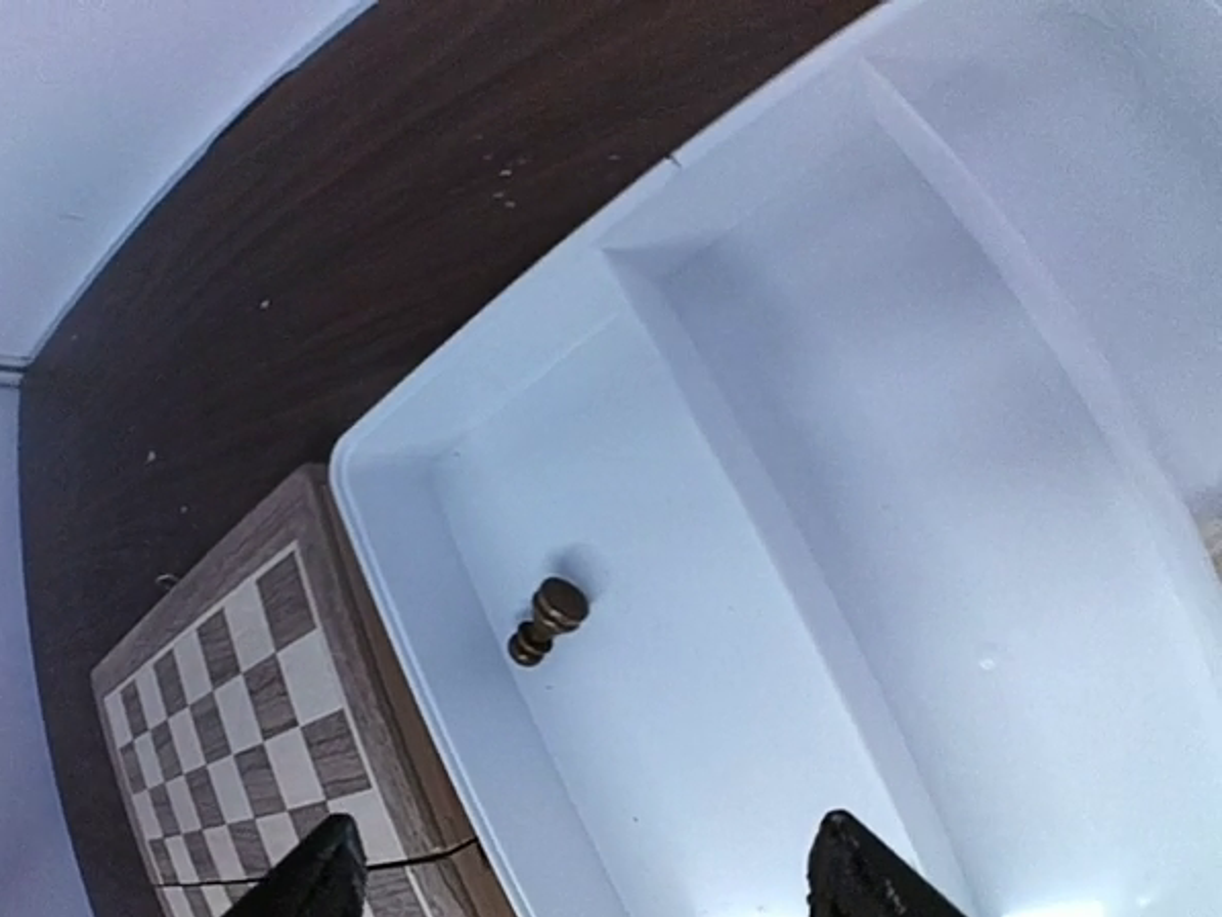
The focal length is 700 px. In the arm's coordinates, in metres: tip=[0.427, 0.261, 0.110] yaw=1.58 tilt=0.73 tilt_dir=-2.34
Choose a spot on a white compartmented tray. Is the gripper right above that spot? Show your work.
White compartmented tray: at (850, 408)
Going straight down, the gripper lands at: (778, 713)
Offset right in the image ≈ 0.022 m
Offset up in the image ≈ 0.077 m
Image right, in the arm's axes = (cos(yaw), sin(yaw)) = (cos(1.58), sin(1.58)) = (-0.009, 1.000)
Image up, in the arm's axes = (-sin(yaw), cos(yaw)) = (-1.000, -0.009)
Move = offset right * image right + offset up * image up = 0.022 * (-0.009, 1.000) + 0.077 * (-1.000, -0.009) = (-0.077, 0.021) m
Goal = tip + move = (0.427, 0.261) + (-0.077, 0.021) = (0.350, 0.282) m
Length of the move = sqrt((-0.077)^2 + 0.021^2) = 0.080 m
Lined up (within 0.02 m)? 0.080 >= 0.02, so no
